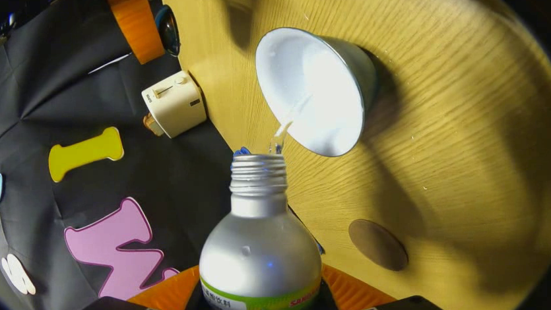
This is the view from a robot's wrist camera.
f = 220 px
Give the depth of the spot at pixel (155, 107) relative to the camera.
approximately 51.4 centimetres
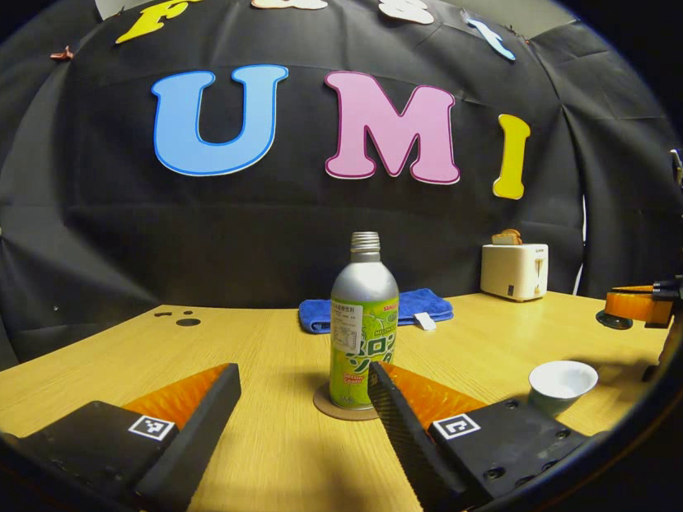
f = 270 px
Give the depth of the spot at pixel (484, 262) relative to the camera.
approximately 67.8 centimetres
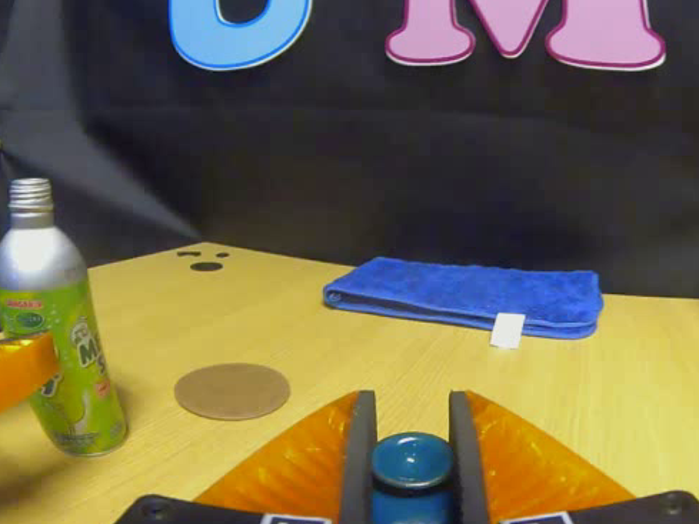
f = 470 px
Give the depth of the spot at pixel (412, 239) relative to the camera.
approximately 74.3 centimetres
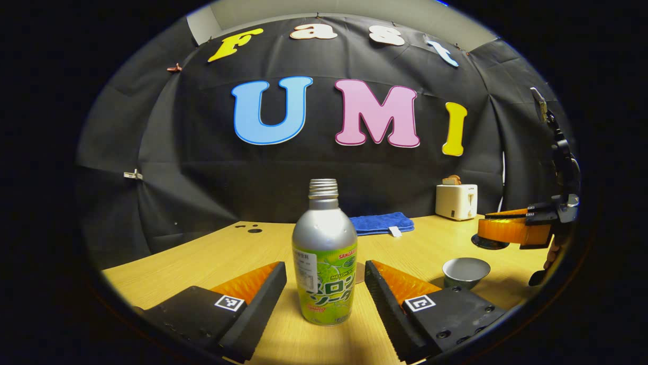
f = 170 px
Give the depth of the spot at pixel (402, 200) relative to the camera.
approximately 67.5 centimetres
